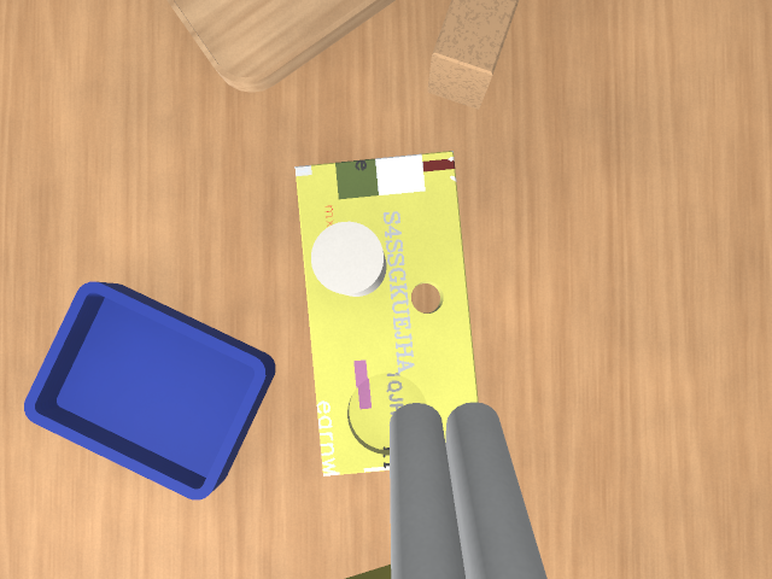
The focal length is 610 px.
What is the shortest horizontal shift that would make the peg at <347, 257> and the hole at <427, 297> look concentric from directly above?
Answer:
Around 28 millimeters
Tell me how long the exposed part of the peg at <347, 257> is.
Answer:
Around 39 millimeters
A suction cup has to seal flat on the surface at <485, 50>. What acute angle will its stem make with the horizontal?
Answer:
Around 90°
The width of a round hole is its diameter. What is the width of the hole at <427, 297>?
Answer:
Around 12 millimeters
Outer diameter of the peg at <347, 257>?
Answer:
Around 22 millimeters
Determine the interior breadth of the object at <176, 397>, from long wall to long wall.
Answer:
Around 49 millimeters
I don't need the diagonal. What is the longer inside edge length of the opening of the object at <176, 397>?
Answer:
Around 69 millimeters
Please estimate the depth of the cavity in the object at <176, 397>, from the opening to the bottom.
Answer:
Around 14 millimeters
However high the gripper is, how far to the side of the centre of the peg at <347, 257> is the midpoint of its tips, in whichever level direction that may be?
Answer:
Around 46 millimeters
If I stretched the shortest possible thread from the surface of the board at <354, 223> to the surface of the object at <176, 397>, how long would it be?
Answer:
Around 18 millimeters
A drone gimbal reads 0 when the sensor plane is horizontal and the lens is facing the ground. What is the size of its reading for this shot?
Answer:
Around 2°
